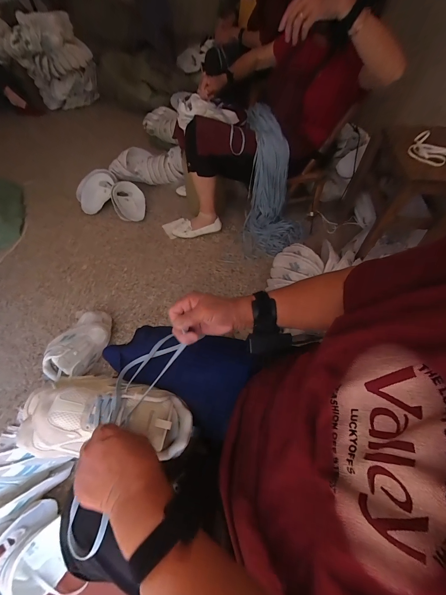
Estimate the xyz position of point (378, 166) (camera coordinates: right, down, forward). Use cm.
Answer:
(59.9, -50.4, 98.9)

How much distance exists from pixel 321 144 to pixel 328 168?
0.194 metres

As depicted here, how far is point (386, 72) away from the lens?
710mm

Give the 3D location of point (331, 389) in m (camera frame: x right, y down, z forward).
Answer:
(0.104, 0.088, 0.246)

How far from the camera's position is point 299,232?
1.156 metres

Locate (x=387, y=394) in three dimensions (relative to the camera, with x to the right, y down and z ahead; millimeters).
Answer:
(130, 76, 202)

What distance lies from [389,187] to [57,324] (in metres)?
1.454

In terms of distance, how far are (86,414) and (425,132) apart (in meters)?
1.172

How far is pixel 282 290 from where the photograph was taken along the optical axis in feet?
1.332

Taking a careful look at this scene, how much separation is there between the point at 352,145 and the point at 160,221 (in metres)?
0.935

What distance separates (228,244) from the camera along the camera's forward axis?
1.197 meters

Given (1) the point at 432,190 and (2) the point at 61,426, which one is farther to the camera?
(1) the point at 432,190

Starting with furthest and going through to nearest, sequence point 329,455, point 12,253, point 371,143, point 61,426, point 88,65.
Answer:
1. point 88,65
2. point 12,253
3. point 371,143
4. point 61,426
5. point 329,455

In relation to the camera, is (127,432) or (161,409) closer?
(127,432)

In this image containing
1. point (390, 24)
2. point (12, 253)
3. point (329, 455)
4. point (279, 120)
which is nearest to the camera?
point (329, 455)

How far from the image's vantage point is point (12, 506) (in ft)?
1.909

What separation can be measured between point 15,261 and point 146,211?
62.8 cm

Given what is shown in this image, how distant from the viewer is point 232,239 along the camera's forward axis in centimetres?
121.1

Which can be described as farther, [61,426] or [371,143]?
[371,143]

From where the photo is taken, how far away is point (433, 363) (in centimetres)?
17.7

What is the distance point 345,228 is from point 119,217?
1108 mm

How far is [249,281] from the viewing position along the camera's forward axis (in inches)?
42.68

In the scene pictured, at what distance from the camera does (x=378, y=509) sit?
0.548ft
